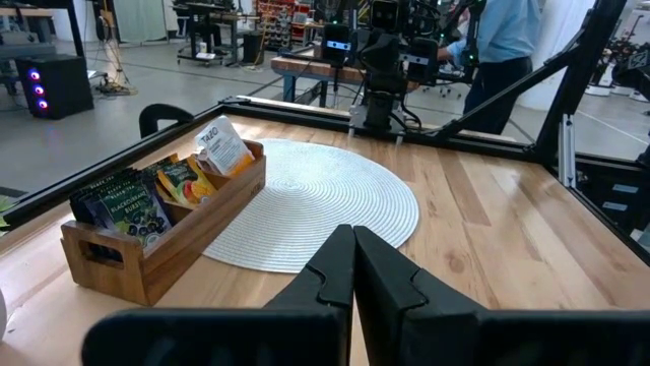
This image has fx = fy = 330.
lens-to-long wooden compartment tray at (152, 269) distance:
0.28 meters
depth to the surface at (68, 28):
3.57 meters
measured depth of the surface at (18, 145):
2.46 meters
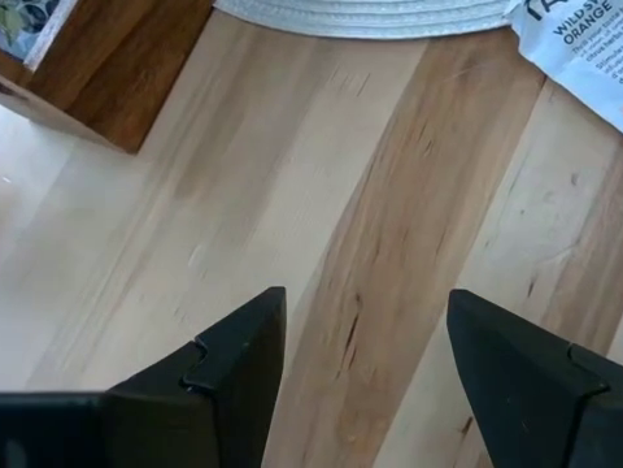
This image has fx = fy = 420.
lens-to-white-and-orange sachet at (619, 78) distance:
0.13 meters
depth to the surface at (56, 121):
0.18 meters
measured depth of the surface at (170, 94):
0.19 meters
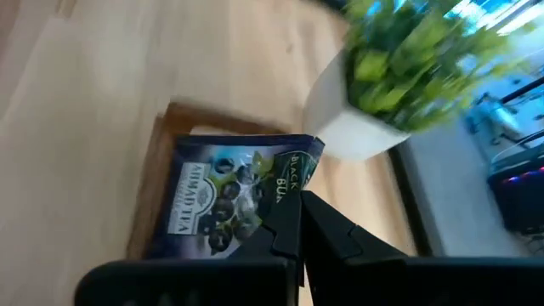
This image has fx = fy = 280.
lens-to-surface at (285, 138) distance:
0.13 meters
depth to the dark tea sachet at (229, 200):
0.12 meters
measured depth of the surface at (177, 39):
0.24 meters
